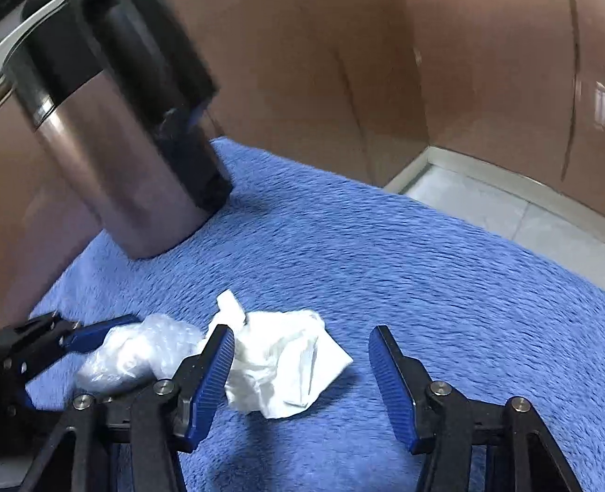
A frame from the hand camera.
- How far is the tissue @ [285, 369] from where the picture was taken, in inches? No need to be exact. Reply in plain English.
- 4 in or so.
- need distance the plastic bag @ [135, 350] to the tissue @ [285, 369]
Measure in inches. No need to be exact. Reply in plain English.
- Roughly 3 in in a straight line.
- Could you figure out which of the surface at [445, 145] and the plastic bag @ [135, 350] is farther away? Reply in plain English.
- The surface at [445, 145], it's more distant.
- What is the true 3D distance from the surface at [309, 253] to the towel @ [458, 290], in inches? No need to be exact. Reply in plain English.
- Straight line: 3 in.
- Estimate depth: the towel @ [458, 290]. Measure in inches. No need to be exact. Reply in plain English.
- Roughly 5 in.
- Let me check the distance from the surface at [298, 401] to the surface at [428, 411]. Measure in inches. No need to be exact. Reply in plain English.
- approx 2 in
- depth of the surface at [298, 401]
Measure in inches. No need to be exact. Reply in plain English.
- The depth is 4 in.
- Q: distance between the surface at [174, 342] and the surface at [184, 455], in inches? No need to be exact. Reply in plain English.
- Approximately 2 in.
